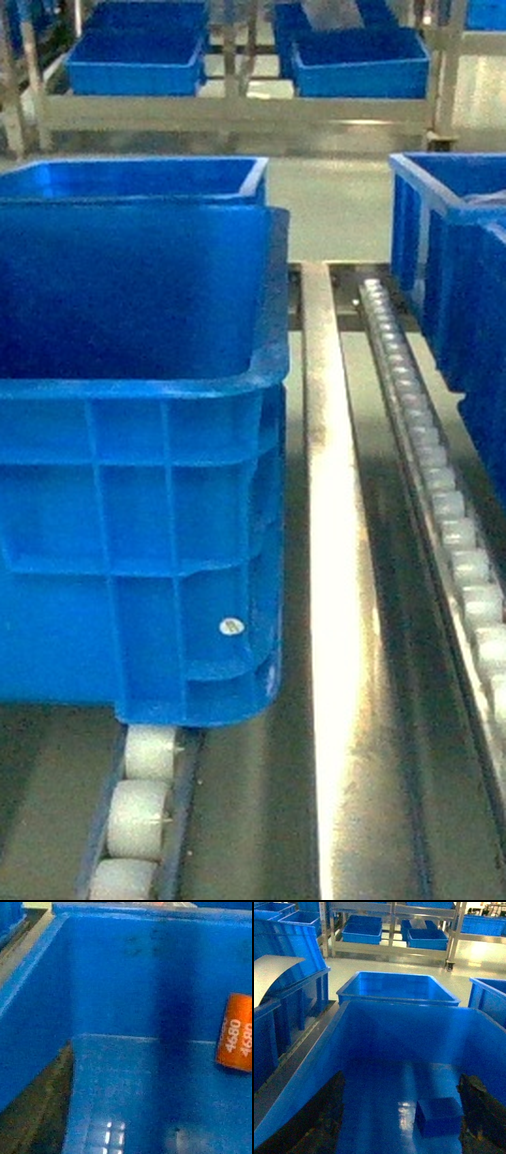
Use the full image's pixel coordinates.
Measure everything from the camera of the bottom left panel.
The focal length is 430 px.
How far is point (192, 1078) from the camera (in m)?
0.469
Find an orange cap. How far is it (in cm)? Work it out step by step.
Location: (242, 1033)
Endpoints: (234, 1070), (249, 995)
Apparent span = sqrt((249 - 234)^2 + (1070 - 995)^2) = 76 px
Real span ≈ 8.2 cm
Distance = focal length * real span / apparent span = 430 * 8.2 / 76 = 46.4 cm
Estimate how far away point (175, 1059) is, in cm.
49.8
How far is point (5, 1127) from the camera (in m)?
0.073
